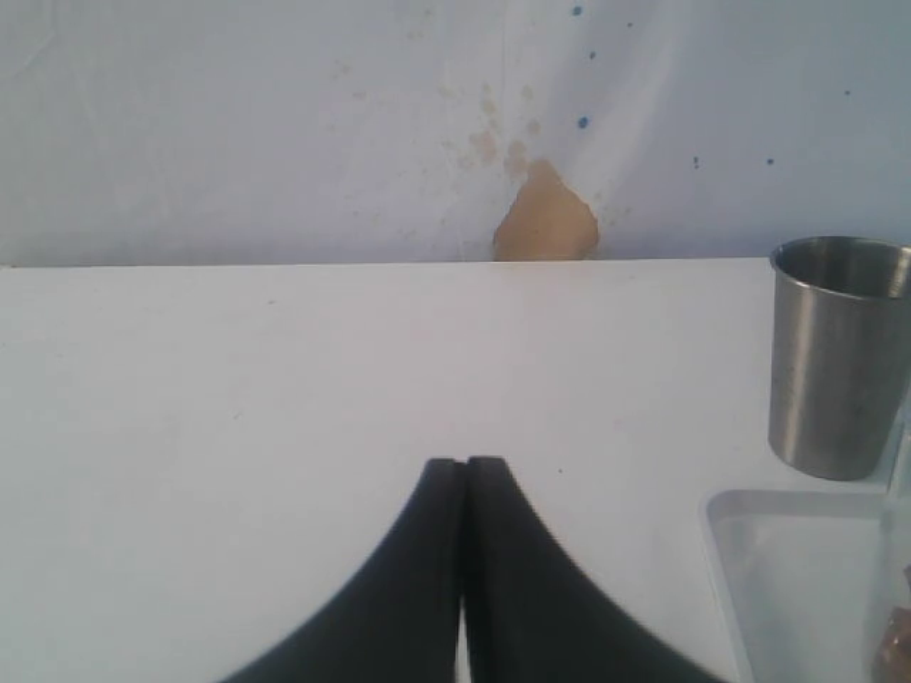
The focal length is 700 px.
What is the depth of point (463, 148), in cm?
71.6
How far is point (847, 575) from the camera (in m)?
0.35
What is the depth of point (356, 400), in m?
0.51
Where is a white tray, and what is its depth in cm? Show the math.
Position in the image: (792, 558)
Edge pixels: (715, 586), (870, 586)
Size in pixels = 870 - 715 = 155 px
Physical size ≈ 7.9 cm
Distance = focal length · physical size / size in pixels = 700 · 7.9 / 155 = 35.7 cm
